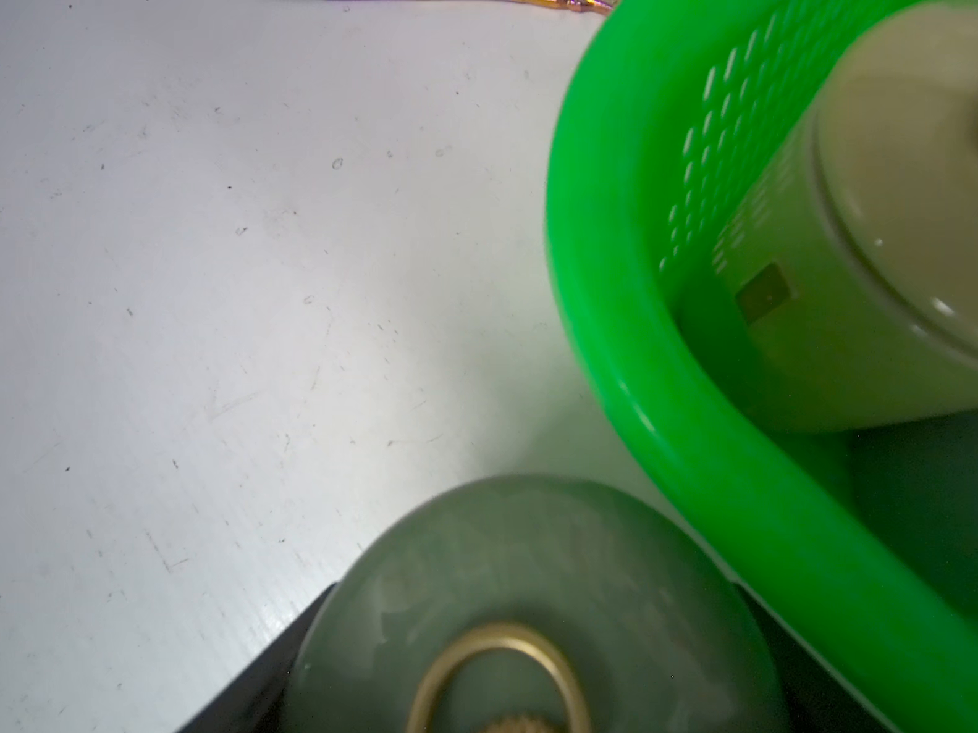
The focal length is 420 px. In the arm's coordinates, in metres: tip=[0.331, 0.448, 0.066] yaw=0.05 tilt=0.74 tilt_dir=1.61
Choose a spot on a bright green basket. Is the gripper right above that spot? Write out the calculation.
Bright green basket: pixel (778, 528)
Spot straight below the gripper: (533, 603)
Error right in the image ≈ 0.033 m
Error up in the image ≈ 0.018 m
Image right, in the arm's axes = (cos(yaw), sin(yaw)) = (cos(0.05), sin(0.05)) = (0.999, 0.050)
Image up, in the arm's axes = (-sin(yaw), cos(yaw)) = (-0.050, 0.999)
Move = error right × image right + error up × image up = 0.033 × (0.999, 0.050) + 0.018 × (-0.050, 0.999) = (0.032, 0.020) m
New position = tip + move = (0.331, 0.448) + (0.032, 0.020) = (0.363, 0.468) m
Distance to move = √(0.032² + 0.020²) = 0.038 m
Lined up (within 0.02 m)? 0.038 ≥ 0.02, so no
